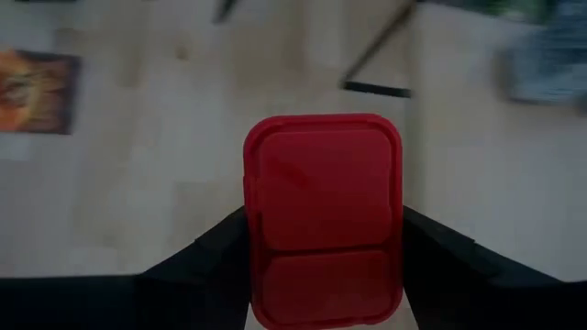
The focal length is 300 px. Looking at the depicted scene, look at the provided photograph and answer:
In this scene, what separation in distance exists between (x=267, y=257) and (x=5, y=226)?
30.8 cm

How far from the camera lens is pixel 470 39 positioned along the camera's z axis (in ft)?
0.724

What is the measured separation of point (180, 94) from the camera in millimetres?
312

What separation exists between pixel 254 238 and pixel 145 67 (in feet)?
0.958

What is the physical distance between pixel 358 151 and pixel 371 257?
31mm

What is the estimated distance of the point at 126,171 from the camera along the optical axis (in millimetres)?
290

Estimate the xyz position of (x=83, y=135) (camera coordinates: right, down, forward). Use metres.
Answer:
(-0.206, -0.029, 0.287)

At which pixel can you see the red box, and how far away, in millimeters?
(322, 215), 85 millimeters

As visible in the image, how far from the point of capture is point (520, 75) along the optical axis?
200mm

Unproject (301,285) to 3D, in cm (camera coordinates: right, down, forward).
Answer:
(0.2, 3.4, 8.5)

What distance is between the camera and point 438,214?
0.196m

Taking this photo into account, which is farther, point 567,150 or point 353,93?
point 353,93

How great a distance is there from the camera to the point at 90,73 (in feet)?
0.971

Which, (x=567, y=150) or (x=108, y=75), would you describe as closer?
(x=567, y=150)

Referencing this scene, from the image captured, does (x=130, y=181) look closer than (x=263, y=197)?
No

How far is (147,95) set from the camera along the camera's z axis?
0.305 metres

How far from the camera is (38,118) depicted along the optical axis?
0.278 meters

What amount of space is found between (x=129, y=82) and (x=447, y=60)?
293mm
